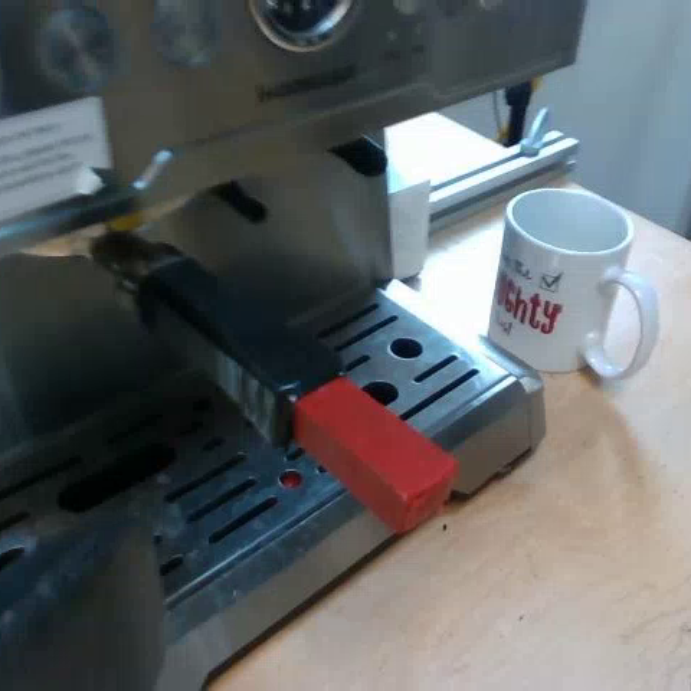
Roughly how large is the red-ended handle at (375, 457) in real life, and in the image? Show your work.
Real size ≈ 4.9 cm
Edge pixels: (299, 400), (440, 506)
Size in pixels = √((440 - 299)² + (506 - 400)²) = 176 px
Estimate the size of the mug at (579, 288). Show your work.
Real size ≈ 11.7 cm
Edge pixels: (567, 370), (594, 195)
Size in pixels = √((594 - 567)² + (370 - 195)²) = 177 px
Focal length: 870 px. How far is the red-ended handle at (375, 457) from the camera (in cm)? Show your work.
Distance = focal length × real size / size in pixels = 870 × 4.9 / 176 = 24.2 cm
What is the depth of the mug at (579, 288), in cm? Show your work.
Distance = focal length × real size / size in pixels = 870 × 11.7 / 177 = 57.5 cm
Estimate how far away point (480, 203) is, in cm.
72.6
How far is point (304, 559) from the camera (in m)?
0.384
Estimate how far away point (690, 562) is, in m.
0.467
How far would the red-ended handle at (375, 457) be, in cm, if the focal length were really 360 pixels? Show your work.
Distance = focal length × real size / size in pixels = 360 × 4.9 / 176 = 10.0 cm
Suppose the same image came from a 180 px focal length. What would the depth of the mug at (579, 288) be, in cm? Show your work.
Distance = focal length × real size / size in pixels = 180 × 11.7 / 177 = 11.9 cm
